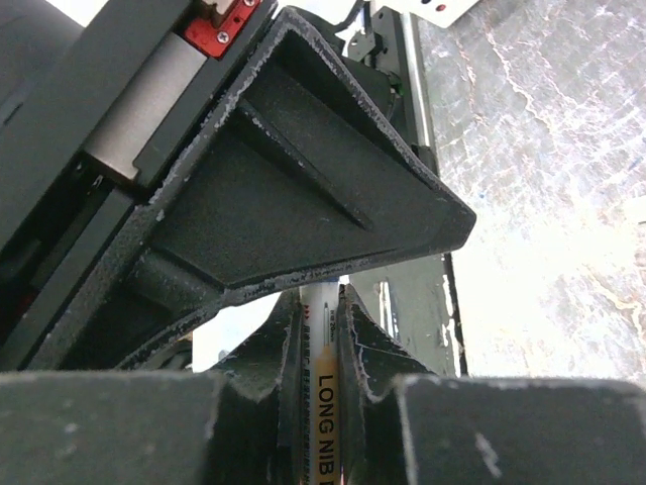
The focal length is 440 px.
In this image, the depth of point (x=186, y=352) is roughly thirty-six inches.
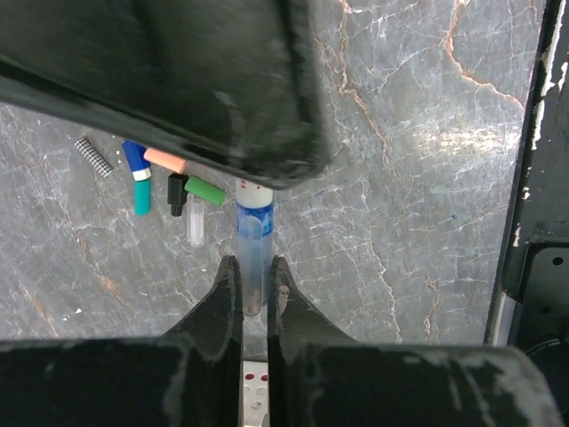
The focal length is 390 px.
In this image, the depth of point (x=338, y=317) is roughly thirteen inches.
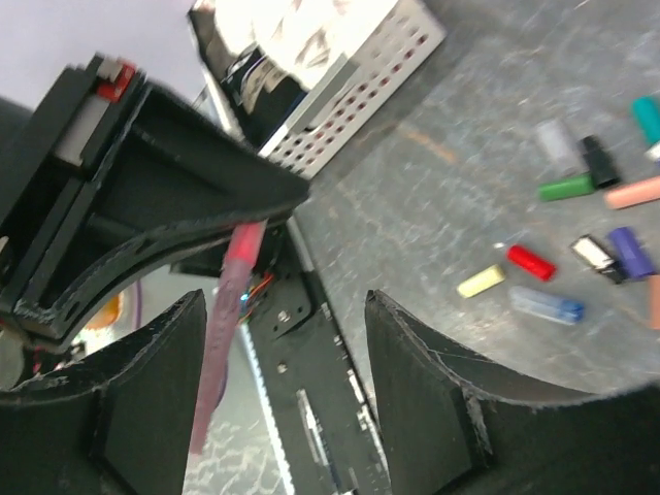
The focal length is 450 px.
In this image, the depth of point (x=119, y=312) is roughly twenty-nine inches.
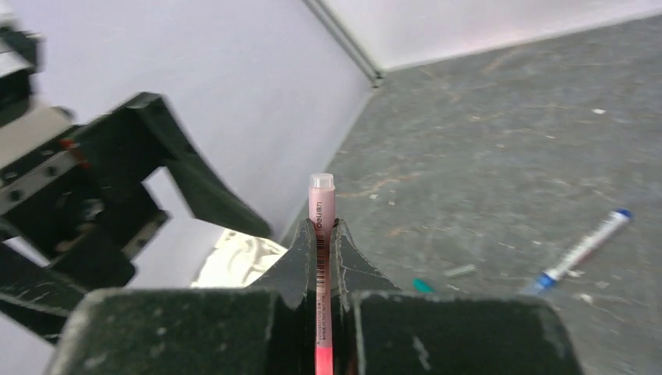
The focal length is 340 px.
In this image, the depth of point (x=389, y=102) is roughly twenty-eight inches.
